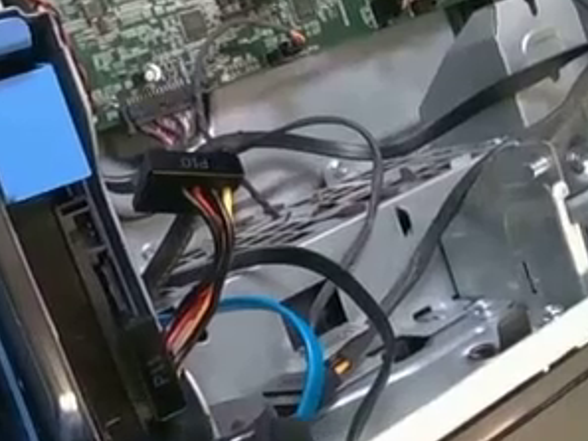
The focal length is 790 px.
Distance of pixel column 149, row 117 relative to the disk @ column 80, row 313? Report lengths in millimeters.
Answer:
161
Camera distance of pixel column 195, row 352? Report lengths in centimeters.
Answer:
24.6
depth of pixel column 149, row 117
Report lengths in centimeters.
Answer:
32.2
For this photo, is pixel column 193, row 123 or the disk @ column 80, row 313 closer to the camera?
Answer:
disk @ column 80, row 313
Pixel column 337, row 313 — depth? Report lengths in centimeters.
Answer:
27.5
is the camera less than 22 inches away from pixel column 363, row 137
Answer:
yes
